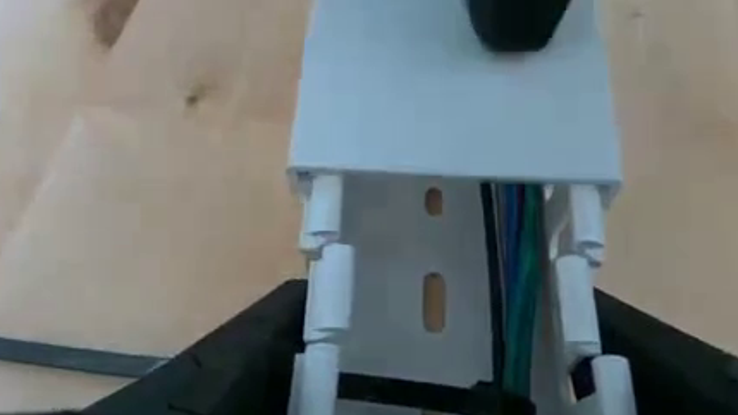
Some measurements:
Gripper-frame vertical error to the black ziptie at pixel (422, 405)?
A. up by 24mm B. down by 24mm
B
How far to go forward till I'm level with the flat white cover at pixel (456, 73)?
5mm
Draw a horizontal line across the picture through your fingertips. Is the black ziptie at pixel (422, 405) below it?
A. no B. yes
B
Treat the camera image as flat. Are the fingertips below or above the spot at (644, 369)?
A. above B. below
A
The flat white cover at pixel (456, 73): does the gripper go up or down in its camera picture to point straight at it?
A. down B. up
B
